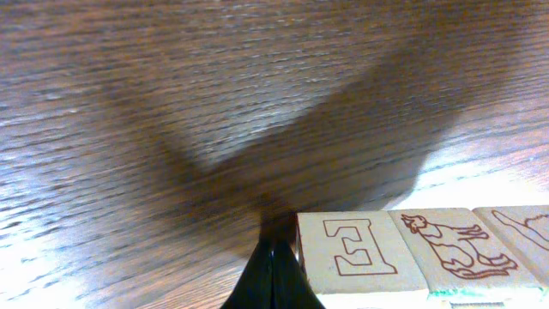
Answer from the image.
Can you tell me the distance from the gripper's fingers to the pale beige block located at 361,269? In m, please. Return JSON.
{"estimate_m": 0.031}
